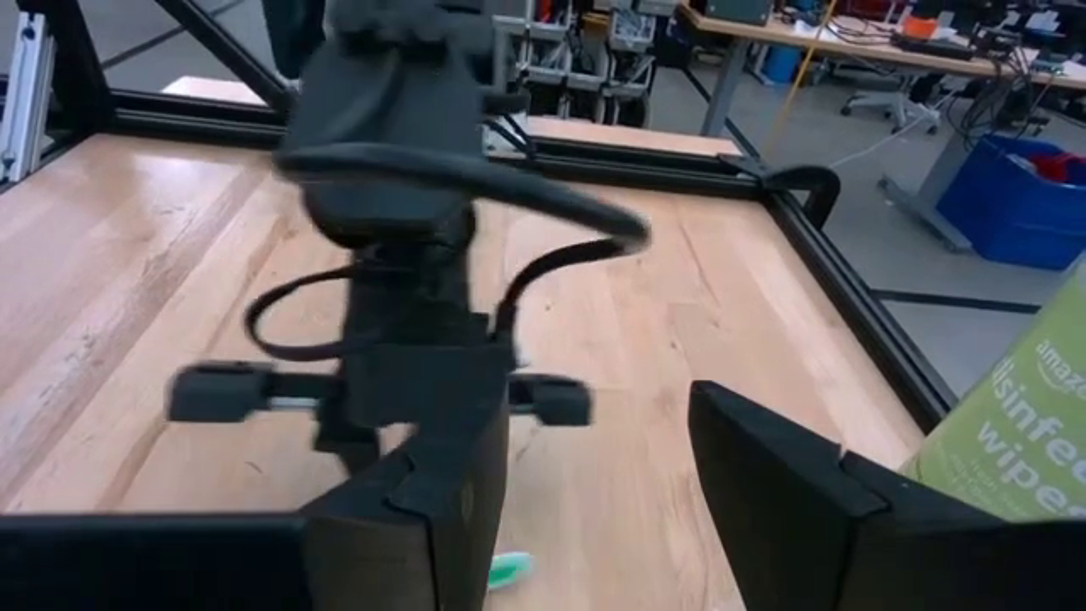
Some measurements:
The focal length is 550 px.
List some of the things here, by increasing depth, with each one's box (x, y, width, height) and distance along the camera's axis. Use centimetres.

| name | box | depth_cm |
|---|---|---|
| green disinfecting wipes container | [903, 260, 183, 261] | 20.5 |
| wooden desk | [0, 136, 921, 475] | 40.5 |
| orange container | [903, 15, 34, 24] | 222.6 |
| blue plastic bin | [937, 134, 149, 136] | 230.2 |
| office chair | [840, 2, 100, 132] | 380.7 |
| blue plastic bin | [762, 46, 39, 37] | 399.4 |

